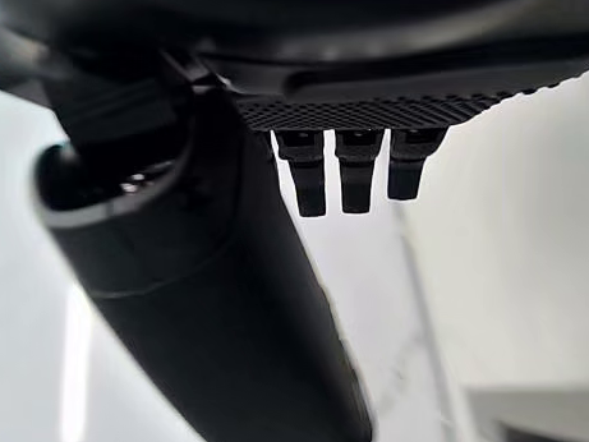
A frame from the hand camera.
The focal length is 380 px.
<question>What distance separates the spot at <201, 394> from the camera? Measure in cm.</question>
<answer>7 centimeters, roughly.</answer>
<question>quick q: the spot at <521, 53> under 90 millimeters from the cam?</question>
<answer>yes</answer>
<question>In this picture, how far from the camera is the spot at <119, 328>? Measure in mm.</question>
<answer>The spot at <119, 328> sits about 63 millimeters away.</answer>
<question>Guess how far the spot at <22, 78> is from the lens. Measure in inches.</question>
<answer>About 2 inches from the camera.</answer>
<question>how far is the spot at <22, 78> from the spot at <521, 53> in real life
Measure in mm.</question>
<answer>Somewhere around 66 millimeters.</answer>
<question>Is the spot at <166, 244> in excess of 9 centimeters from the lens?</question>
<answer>no</answer>
